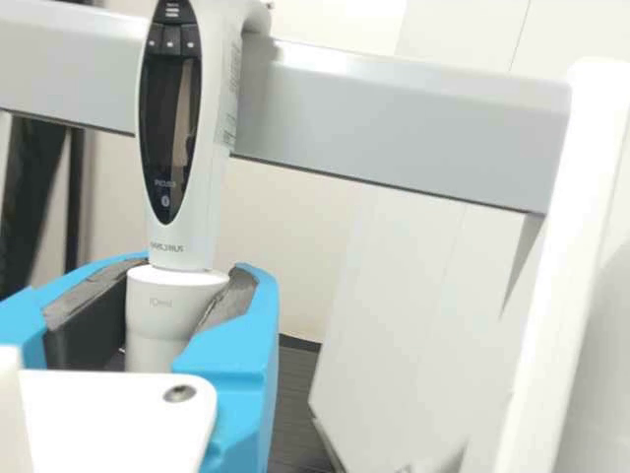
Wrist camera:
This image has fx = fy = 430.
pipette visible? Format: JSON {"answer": true}
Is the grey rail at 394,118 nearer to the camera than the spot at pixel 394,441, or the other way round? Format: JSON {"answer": "grey rail at 394,118"}
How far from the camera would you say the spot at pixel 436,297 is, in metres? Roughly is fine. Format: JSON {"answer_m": 0.33}
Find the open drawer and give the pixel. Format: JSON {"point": null}
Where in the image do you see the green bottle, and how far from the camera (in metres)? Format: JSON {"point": null, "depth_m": null}
